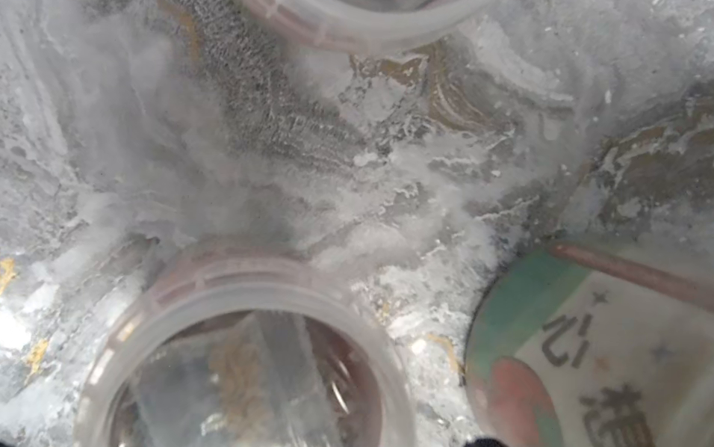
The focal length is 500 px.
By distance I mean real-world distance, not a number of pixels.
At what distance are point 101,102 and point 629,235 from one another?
7.16 inches

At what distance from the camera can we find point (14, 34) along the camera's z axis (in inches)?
4.76

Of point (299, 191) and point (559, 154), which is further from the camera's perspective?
point (559, 154)

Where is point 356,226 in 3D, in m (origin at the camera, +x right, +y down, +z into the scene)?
(-0.002, 0.000, 0.167)

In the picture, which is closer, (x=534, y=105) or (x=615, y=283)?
(x=615, y=283)

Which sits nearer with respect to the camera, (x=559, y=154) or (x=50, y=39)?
(x=50, y=39)

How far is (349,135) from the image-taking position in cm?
16.1

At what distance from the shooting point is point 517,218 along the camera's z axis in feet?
0.608

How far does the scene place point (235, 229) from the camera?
6.07 inches

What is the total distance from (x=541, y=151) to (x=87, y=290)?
0.153m

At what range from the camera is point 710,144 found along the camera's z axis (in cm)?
20.4

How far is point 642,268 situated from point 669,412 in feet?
0.150

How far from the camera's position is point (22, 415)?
0.144 m

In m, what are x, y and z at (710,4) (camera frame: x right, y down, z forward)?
(0.113, -0.069, 0.194)

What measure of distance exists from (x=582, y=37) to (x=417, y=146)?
0.063 meters

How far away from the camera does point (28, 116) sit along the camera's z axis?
0.127 metres

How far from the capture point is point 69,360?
145 mm
